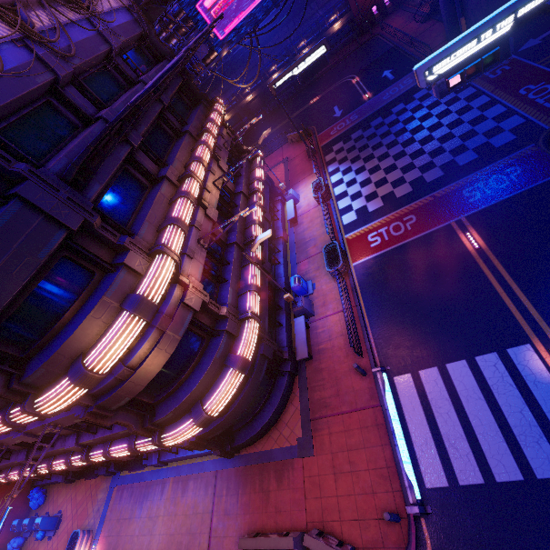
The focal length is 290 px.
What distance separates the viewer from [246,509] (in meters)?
12.8

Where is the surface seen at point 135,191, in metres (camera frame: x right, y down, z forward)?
(-5.72, -3.45, 11.83)

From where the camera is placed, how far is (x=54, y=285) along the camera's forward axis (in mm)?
8241

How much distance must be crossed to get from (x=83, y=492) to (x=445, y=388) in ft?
77.5

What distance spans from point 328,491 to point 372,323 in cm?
725

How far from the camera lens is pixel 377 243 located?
1715 cm

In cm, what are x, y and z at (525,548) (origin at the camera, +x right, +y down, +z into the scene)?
(677, 740, 810)

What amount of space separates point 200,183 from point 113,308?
23.1 feet

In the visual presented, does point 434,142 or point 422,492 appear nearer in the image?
point 422,492

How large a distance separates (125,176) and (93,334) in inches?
260

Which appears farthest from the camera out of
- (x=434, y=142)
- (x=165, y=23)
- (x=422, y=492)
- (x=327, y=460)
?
(x=165, y=23)

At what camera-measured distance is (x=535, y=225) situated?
12.5 metres

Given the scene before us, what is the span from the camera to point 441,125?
19647 millimetres

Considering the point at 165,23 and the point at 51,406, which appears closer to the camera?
the point at 51,406

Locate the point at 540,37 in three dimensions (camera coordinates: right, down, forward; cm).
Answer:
(1723, -1543, 1880)

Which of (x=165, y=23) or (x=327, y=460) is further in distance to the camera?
(x=165, y=23)

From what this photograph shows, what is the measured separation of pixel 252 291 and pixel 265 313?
2184 mm

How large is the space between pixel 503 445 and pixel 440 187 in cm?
1294

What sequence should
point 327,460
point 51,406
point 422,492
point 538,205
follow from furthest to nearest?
1. point 538,205
2. point 327,460
3. point 422,492
4. point 51,406

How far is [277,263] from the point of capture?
2007 centimetres

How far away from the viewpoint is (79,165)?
8.01 metres

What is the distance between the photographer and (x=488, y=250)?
13.1m

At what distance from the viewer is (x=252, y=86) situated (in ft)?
145
